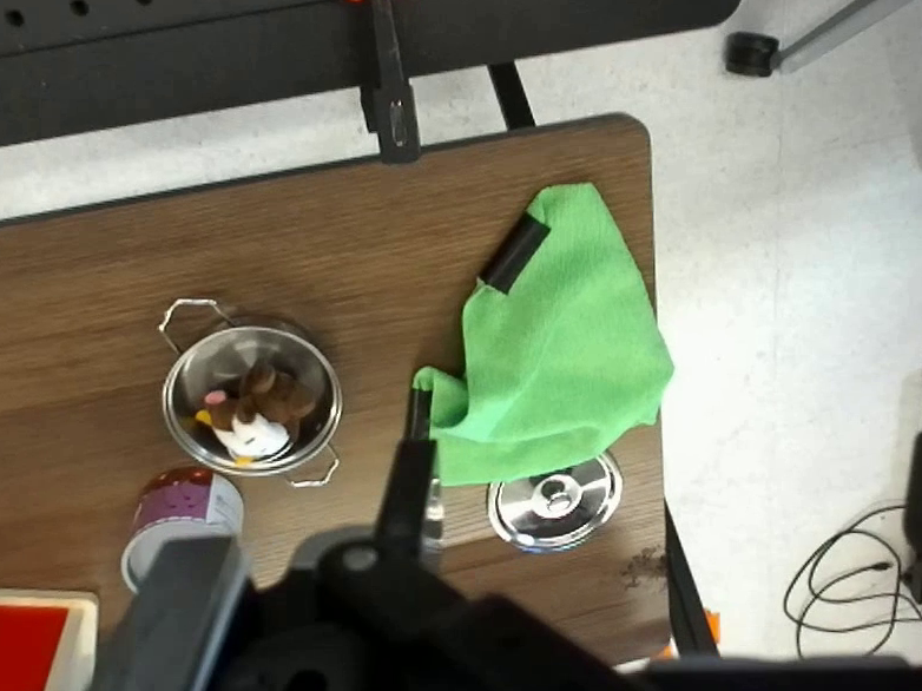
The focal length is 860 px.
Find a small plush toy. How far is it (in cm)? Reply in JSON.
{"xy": [256, 421], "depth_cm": 47.9}
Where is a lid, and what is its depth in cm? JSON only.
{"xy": [550, 509], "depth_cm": 60.7}
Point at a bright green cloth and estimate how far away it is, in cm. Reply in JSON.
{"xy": [565, 353], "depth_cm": 52.1}
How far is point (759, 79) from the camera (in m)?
1.270
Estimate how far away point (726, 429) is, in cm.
156.3
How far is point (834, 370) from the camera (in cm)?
155.3
